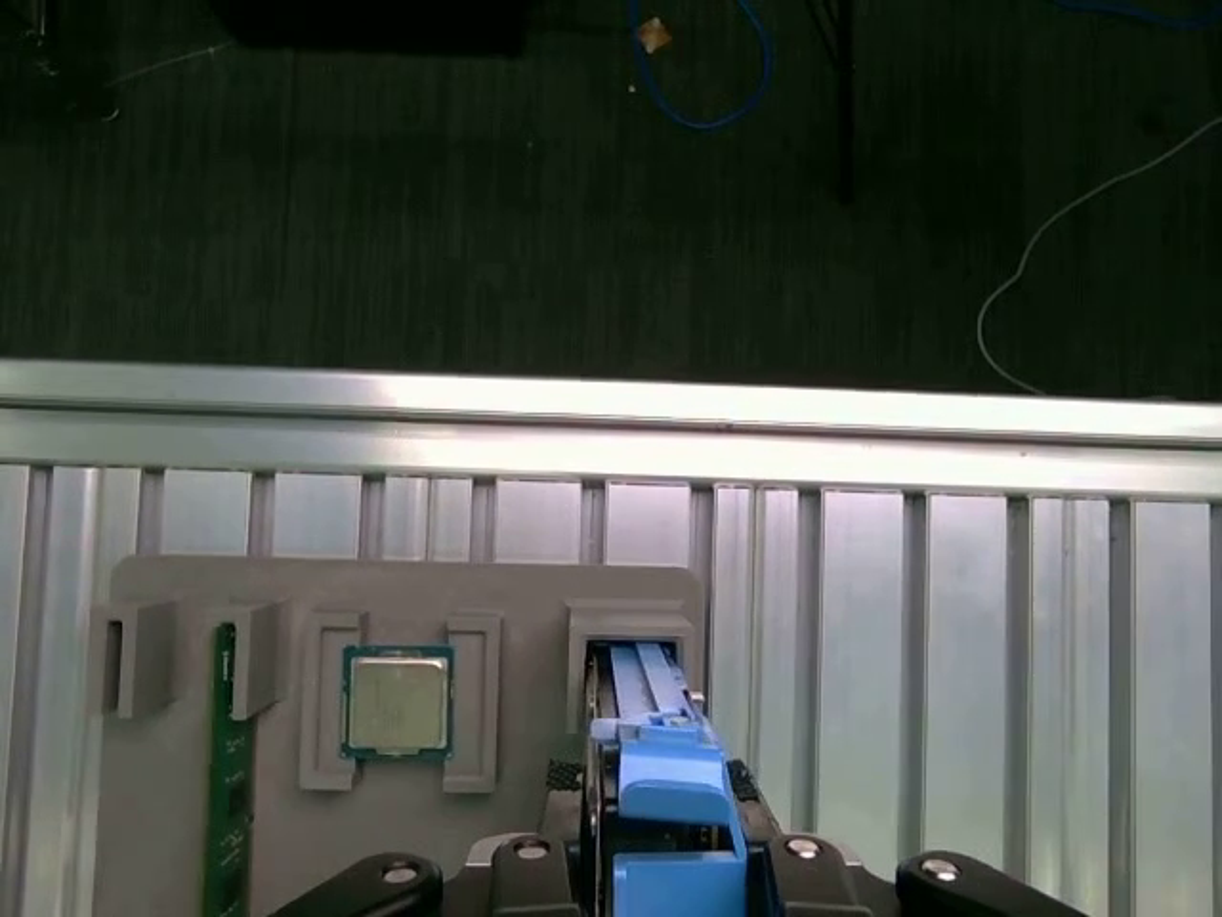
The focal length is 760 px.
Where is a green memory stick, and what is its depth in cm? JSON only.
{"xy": [231, 768], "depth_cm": 24.2}
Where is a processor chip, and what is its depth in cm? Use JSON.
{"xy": [396, 686], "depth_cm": 24.7}
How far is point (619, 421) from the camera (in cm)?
27.7
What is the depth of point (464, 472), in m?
0.273
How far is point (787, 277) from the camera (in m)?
1.127
